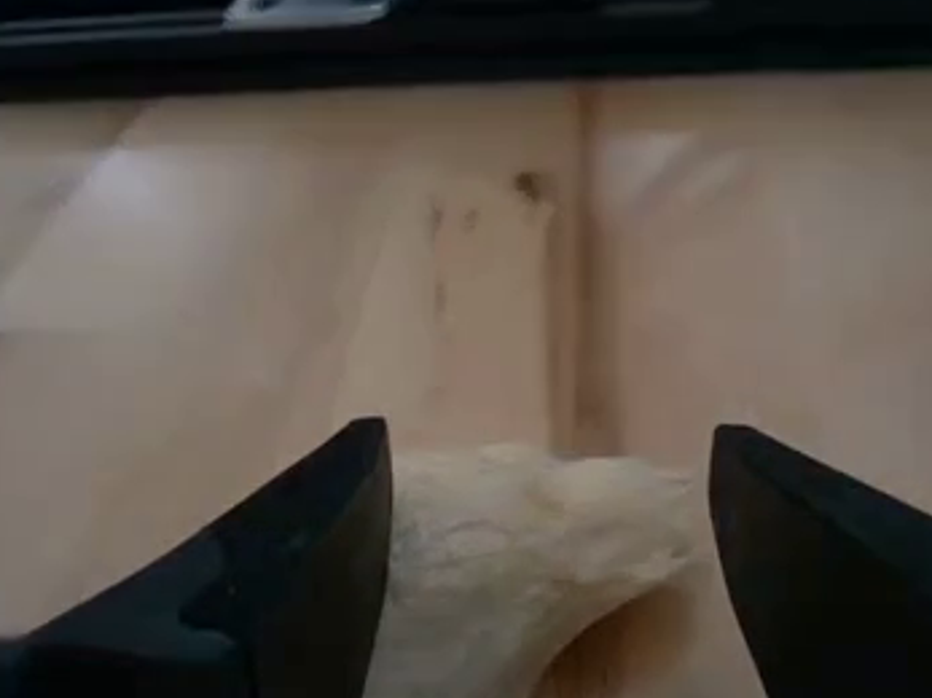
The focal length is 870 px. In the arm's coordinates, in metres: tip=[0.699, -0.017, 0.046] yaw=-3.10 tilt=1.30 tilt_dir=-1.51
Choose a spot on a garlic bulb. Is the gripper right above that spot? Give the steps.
Garlic bulb: at (492, 581)
Spot straight below the gripper: (567, 538)
Gap right in the picture ≈ -0.010 m
Gap up in the picture ≈ -0.007 m
Picture right, in the arm's axes = (cos(yaw), sin(yaw)) = (cos(-3.10), sin(-3.10)) = (-0.999, -0.042)
Picture up, in the arm's axes = (-sin(yaw), cos(yaw)) = (0.042, -0.999)
Move = gap right × picture right + gap up × picture up = -0.010 × (-0.999, -0.042) + (-0.007) × (0.042, -0.999) = (0.010, 0.007) m
Target = tip + move = (0.699, -0.017) + (0.010, 0.007) = (0.709, -0.010) m
Distance to move = √(0.010² + 0.007²) = 0.012 m
Lined up (within 0.02 m)? 0.012 < 0.02, so yes
